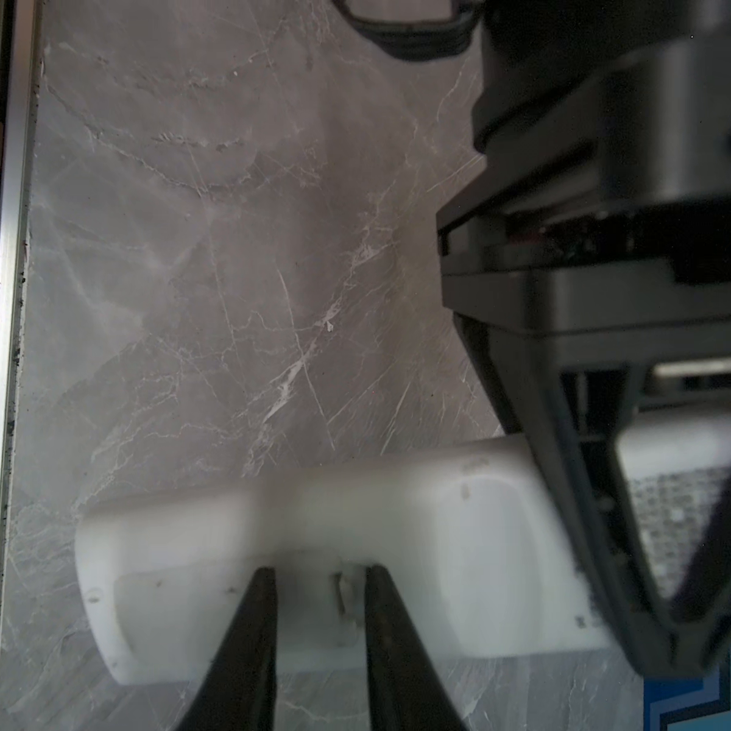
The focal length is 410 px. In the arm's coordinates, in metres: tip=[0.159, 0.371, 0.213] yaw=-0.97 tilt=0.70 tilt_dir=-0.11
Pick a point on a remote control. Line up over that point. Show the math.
Remote control: at (328, 526)
Spot straight below the gripper: (323, 587)
Gap right in the picture: about 0.001 m
Gap up in the picture: about 0.012 m
Picture right, in the arm's axes = (cos(yaw), sin(yaw)) = (cos(-0.97), sin(-0.97)) = (0.565, -0.825)
Picture up, in the arm's axes = (-sin(yaw), cos(yaw)) = (0.825, 0.565)
Move = gap right * picture right + gap up * picture up = 0.001 * (0.565, -0.825) + 0.012 * (0.825, 0.565) = (0.010, 0.006) m
New position = tip + move = (0.159, 0.371) + (0.010, 0.006) = (0.169, 0.377) m
Distance to move = sqrt(0.010^2 + 0.006^2) = 0.012 m
Lined up before the move (within 0.02 m)? 0.012 < 0.02, so yes
